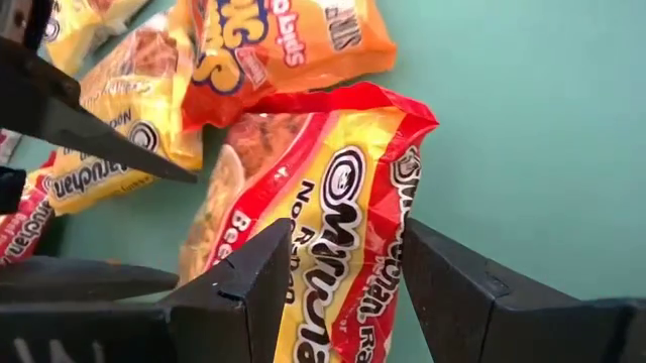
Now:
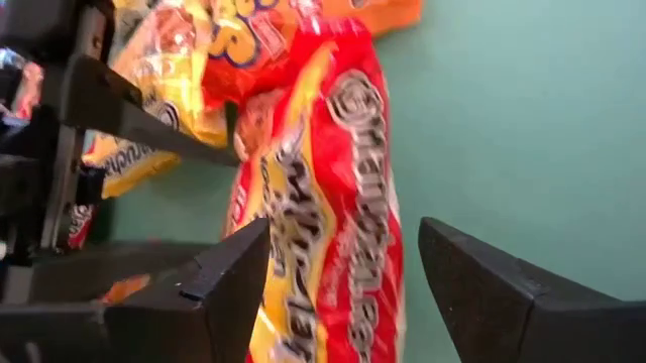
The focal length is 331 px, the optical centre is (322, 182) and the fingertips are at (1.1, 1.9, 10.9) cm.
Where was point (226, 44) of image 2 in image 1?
[210, 72]
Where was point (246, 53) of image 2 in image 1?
[230, 82]
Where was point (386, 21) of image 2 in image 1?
[362, 66]
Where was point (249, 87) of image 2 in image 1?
[231, 113]
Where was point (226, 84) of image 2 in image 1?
[207, 108]
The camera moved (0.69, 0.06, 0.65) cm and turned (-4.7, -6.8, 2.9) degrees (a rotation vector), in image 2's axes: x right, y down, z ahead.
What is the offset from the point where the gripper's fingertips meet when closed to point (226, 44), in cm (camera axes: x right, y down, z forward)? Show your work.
Same point in image 1: (210, 72)
Lens distortion: small
With the camera's turn undone = (210, 72) rotated by (4.7, 6.8, -2.9) degrees = (244, 50)
Disparity in x = 244 − 226 = 18 px
Pixels from centre = 244 − 322 = -78 px
Depth = (focal length × move right − pixels from centre × move ahead) / disparity = (331 × 0.69 − (-78) × 0.65) / 18 = (228.39 − (-50.7)) / 18 = 279.09 / 18 = 15.5 cm
Right of the camera = (x − centre x) × depth / focal length = (226 − 322) × 15.5 / 331 = -4.5 cm
Down from the camera = (y − centre y) × depth / focal length = (44 − 182) × 15.5 / 331 = -6.5 cm
From the fingertips = (right, down, depth) − fingertips = (-4.5, -6.5, 15.5) − (1.1, 1.9, 10.9) = (-5.6, -8.4, 4.6) cm
Is that point where the fingertips would close? no
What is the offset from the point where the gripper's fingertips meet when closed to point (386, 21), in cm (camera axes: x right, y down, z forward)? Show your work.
Same point in image 1: (362, 66)
Lens distortion: small
With the camera's turn undone = (362, 66) rotated by (4.7, 6.8, -2.9) degrees = (398, 29)
Disparity in x = 398 − 386 = 12 px
Pixels from centre = 398 − 322 = 76 px
Depth = (focal length × move right − pixels from centre × move ahead) / disparity = (331 × 0.69 − 76 × 0.65) / 12 = (228.39 − 49.4) / 12 = 178.99 / 12 = 14.9 cm
Right of the camera = (x − centre x) × depth / focal length = (386 − 322) × 14.9 / 331 = 2.9 cm
Down from the camera = (y − centre y) × depth / focal length = (21 − 182) × 14.9 / 331 = -7.2 cm
From the fingertips = (right, down, depth) − fingertips = (2.9, -7.2, 14.9) − (1.1, 1.9, 10.9) = (1.8, -9.1, 4.0) cm
Is that point where the fingertips would close? no
